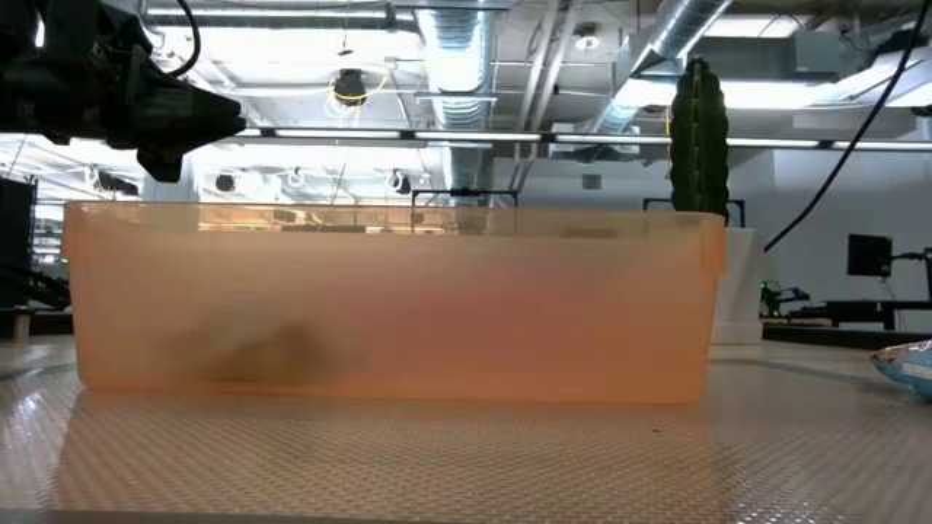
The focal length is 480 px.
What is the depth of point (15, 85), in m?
0.349
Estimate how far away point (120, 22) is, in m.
0.383
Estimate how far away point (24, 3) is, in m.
0.373
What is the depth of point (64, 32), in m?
0.303
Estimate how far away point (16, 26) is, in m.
0.367
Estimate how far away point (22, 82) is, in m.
0.350
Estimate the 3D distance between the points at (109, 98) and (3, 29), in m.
0.100
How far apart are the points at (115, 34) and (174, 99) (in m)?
0.076
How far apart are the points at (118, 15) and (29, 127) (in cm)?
11.2
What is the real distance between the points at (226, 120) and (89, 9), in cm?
12.2
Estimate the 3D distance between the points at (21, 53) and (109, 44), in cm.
7.5
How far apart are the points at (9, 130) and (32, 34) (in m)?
0.082
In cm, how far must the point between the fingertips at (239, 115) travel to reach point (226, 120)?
1.7
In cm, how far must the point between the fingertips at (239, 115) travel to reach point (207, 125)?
3.1
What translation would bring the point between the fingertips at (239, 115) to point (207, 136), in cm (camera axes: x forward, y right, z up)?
0.2, -2.9, -1.7
